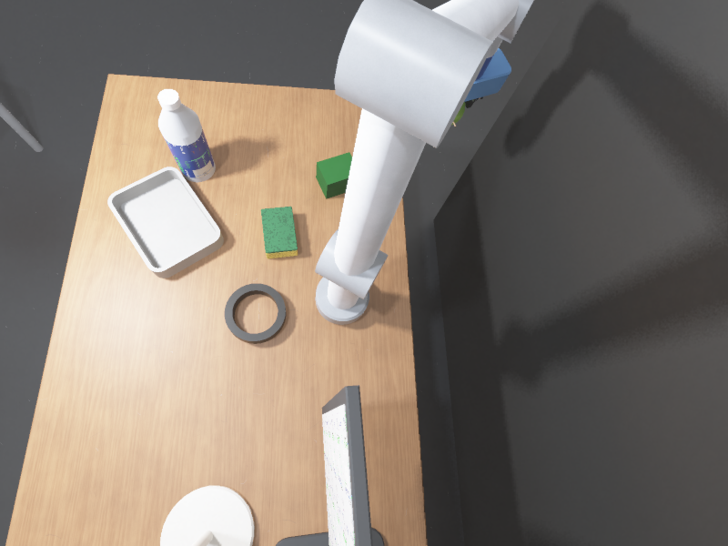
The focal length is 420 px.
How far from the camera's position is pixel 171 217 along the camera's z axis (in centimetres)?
77.6

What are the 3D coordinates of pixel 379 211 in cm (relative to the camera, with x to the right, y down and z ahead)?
(1.5, -5.9, 40.2)

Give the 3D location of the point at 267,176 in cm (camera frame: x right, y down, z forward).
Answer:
(-19.1, -19.3, 83.4)

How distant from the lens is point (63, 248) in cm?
135.9

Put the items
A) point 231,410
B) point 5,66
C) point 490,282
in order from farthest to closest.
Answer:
point 5,66, point 490,282, point 231,410

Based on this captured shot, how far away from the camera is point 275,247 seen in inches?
29.58

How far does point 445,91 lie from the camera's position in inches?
9.79

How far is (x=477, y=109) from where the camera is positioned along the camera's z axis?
1780mm

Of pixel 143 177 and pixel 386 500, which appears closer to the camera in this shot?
pixel 386 500

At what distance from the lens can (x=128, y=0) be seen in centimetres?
173.3

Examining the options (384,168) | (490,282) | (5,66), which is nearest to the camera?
(384,168)

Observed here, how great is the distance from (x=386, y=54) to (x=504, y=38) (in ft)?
1.368

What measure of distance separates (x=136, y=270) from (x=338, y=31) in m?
1.537

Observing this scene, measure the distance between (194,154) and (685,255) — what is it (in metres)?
0.750

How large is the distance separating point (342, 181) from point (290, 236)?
0.145m

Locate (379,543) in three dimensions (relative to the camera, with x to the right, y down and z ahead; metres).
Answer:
(0.024, 0.411, 0.638)

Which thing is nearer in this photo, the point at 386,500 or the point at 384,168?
the point at 384,168

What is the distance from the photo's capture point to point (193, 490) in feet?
2.081

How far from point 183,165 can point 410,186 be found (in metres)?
1.001

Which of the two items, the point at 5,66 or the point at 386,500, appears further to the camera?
the point at 5,66

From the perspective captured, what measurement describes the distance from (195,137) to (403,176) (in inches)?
19.37

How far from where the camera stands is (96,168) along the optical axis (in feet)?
2.599

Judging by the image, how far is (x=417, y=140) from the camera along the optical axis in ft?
1.020
